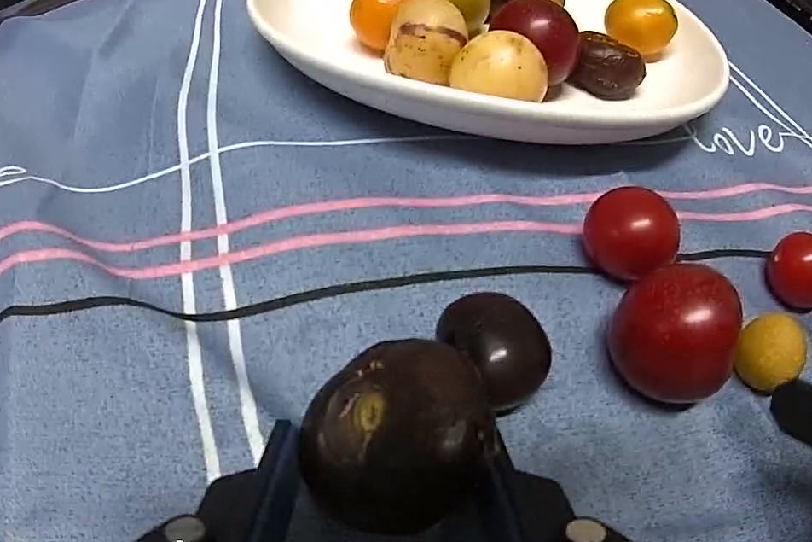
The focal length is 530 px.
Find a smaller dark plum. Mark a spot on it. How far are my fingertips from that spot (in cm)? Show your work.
Where the fingertips would meet: at (381, 435), depth ≈ 13.1 cm
Smaller dark plum: at (495, 349), depth ≈ 12.6 cm
Ahead = object depth - fingertip depth = 12.6 - 13.1 = -0.5 cm
Right of the fingertips ≈ 2.8 cm
Down from the fingertips ≈ -2.2 cm
Straight-line distance = √(ahead² + right² + down²) = √((-0.5)² + 2.8² + (-2.2)²) = 3.6 cm
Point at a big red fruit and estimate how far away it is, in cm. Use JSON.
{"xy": [675, 331], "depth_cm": 11.8}
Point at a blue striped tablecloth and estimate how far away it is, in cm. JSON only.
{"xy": [41, 287], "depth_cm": 14.7}
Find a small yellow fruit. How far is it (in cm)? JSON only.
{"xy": [770, 352], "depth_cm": 12.6}
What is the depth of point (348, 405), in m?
0.107
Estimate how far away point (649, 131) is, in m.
0.177
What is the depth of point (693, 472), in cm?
12.4
